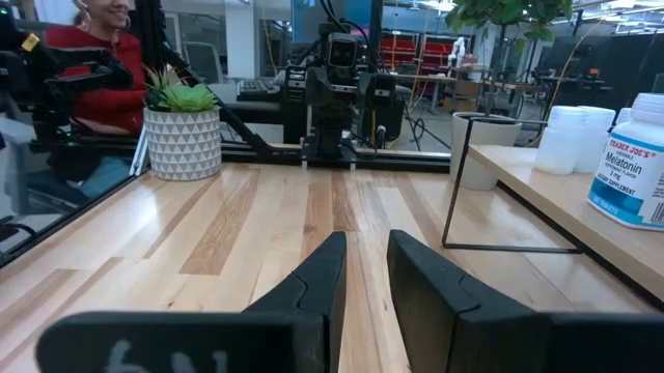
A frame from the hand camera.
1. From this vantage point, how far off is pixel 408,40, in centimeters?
410.3 centimeters.
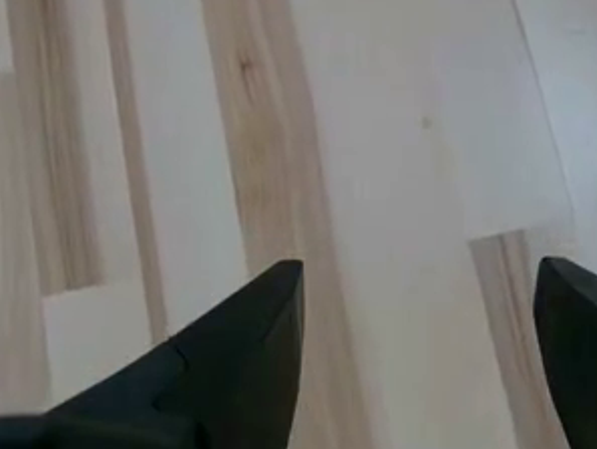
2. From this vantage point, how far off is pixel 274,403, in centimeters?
8.6 centimeters.
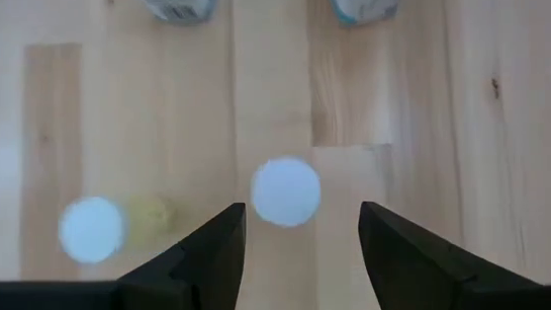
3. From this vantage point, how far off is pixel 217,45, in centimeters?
19.5 centimeters.
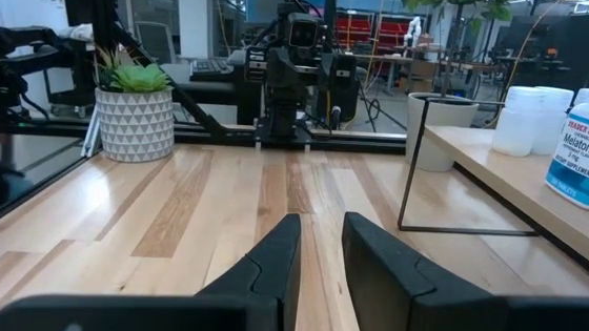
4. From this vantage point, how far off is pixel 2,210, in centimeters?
46.7 centimeters.
